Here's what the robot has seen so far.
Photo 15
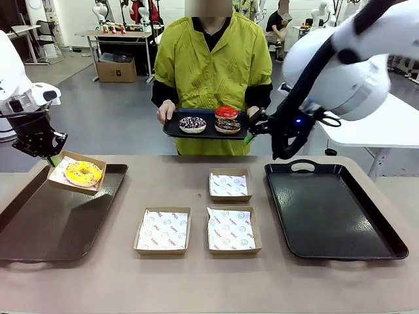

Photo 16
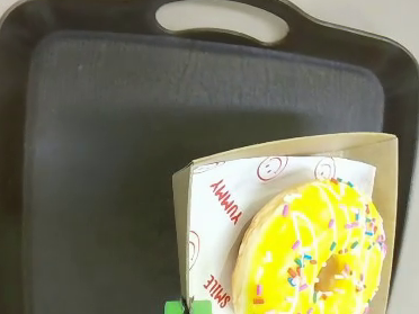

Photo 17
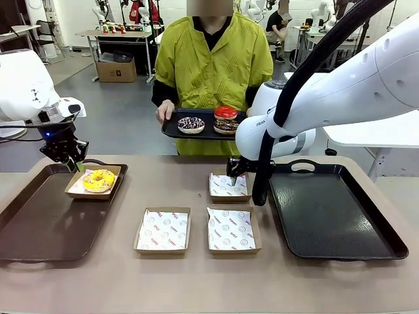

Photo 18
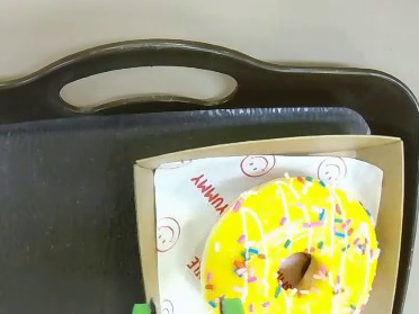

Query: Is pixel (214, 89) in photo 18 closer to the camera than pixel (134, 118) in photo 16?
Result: Yes
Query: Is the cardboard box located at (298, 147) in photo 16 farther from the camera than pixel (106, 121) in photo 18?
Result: No
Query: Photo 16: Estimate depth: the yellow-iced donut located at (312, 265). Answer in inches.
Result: 6.6
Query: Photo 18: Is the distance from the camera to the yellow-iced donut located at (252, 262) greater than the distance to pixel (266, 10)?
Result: No
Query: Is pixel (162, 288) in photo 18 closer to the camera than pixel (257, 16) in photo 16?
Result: Yes
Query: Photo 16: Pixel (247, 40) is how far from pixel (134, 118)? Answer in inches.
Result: 3.6
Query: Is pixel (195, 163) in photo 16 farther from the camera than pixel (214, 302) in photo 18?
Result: No
